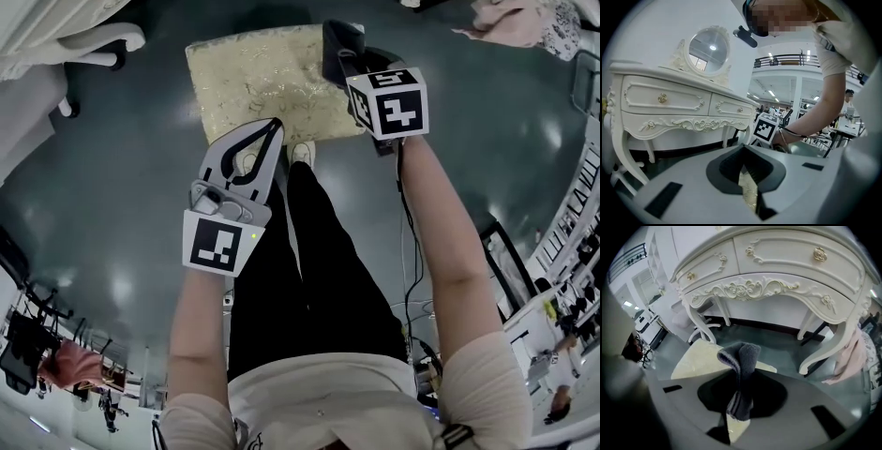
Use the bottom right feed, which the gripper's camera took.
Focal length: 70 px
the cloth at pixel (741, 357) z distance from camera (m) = 0.095
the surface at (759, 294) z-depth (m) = 0.181
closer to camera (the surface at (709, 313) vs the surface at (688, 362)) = surface at (688, 362)
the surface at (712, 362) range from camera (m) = 0.187
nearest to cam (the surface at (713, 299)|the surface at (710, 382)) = surface at (710, 382)
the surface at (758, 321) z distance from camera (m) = 0.784
